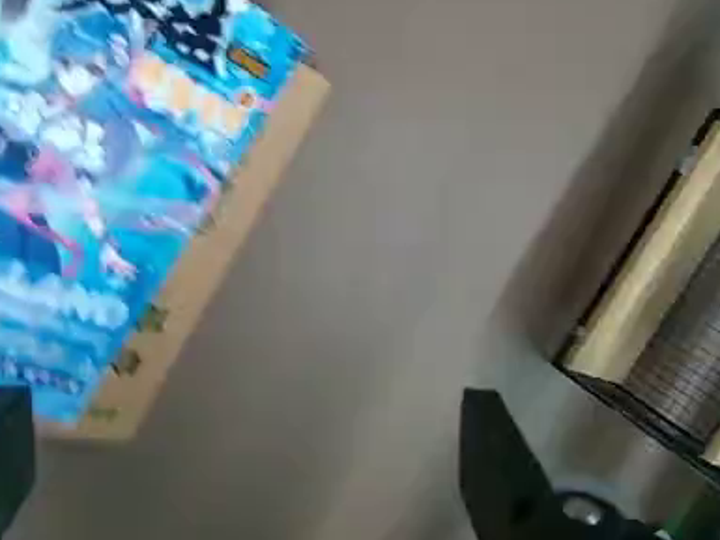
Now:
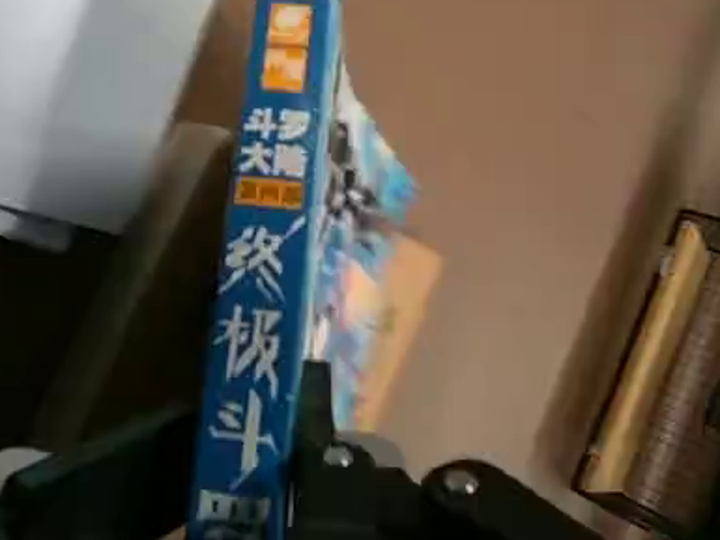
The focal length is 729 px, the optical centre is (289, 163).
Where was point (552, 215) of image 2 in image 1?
[511, 75]
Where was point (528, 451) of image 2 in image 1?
[489, 308]
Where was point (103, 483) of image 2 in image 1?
on the gripper
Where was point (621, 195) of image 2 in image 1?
[619, 74]
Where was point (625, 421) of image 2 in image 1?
[624, 312]
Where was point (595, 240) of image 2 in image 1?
[578, 114]
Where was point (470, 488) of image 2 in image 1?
on the gripper
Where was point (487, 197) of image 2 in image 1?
[415, 38]
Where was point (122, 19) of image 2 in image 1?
out of view
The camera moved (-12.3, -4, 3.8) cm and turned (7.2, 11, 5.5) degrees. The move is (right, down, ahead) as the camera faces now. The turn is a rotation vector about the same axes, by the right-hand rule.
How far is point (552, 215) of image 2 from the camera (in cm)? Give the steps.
In image 1: (511, 75)
Lens distortion: small
Without the rotation = (511, 75) rotated by (-7.2, -11, -5.5) degrees = (359, 155)
Disparity in x = 359 − 552 = -193 px
Pixels from centre = 359 − 289 = 70 px
Depth = (focal length × move right − pixels from centre × move ahead) ÷ disparity = (729 × (-12.3) − 70 × 3.8) ÷ (-193) = (-8966.7 − 266) ÷ (-193) = -9232.7 ÷ (-193) = 47.8 cm
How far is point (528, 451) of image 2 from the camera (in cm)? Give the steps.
In image 1: (489, 308)
Lens distortion: small
Without the rotation = (489, 308) rotated by (-7.2, -11, -5.5) degrees = (365, 386)
Disparity in x = 365 − 528 = -163 px
Pixels from centre = 365 − 289 = 76 px
Depth = (focal length × move right − pixels from centre × move ahead) ÷ disparity = (729 × (-12.3) − 76 × 3.8) ÷ (-163) = (-8966.7 − 288.8) ÷ (-163) = -9255.5 ÷ (-163) = 56.8 cm
